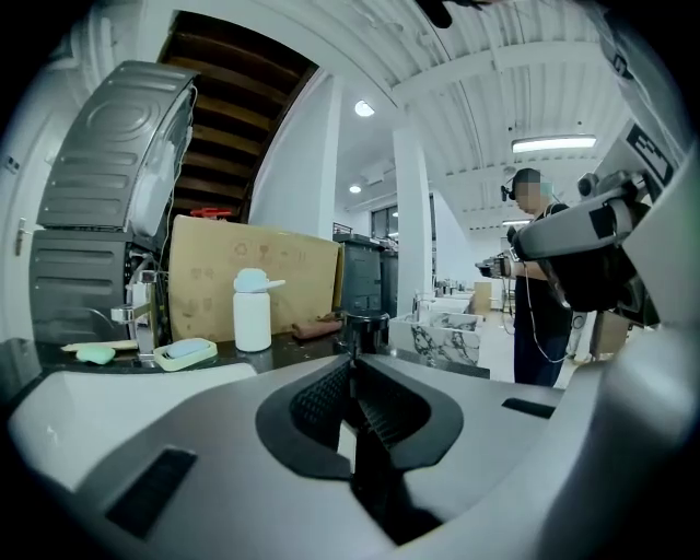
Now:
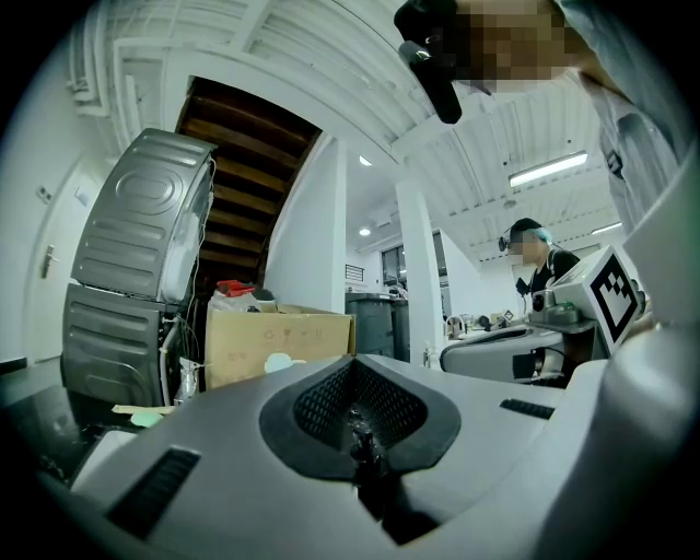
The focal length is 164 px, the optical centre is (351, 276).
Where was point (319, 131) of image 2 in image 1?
[314, 67]
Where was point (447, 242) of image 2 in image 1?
[440, 205]
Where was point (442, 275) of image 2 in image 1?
[432, 238]
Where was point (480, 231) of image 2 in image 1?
[475, 196]
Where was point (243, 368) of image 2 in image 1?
[209, 288]
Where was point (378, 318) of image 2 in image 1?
[367, 264]
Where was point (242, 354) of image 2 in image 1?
[208, 272]
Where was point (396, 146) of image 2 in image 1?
[397, 90]
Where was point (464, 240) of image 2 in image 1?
[457, 204]
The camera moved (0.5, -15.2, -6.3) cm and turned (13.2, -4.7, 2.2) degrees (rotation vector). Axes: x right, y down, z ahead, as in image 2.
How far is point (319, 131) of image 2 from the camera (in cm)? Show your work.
Match in image 1: (314, 67)
Lens distortion: too large to triangulate
Estimated depth ≈ 125.4 cm
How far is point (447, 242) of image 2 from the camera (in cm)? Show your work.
Match in image 1: (440, 205)
Lens distortion: too large to triangulate
Estimated depth ≈ 556.3 cm
